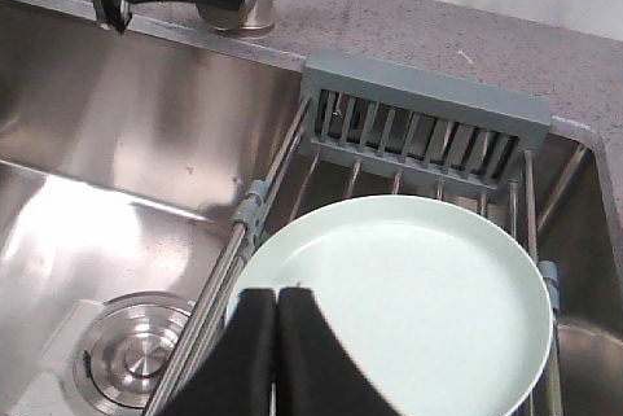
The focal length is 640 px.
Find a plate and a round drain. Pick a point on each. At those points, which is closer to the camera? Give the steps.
Plate: at (430, 297), depth: about 39.0 cm
Round drain: at (122, 353), depth: about 53.7 cm
Comparison: 39.0 < 53.7
Closer: plate
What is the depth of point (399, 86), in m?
0.500
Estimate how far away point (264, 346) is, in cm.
9.3
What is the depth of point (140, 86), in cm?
57.9
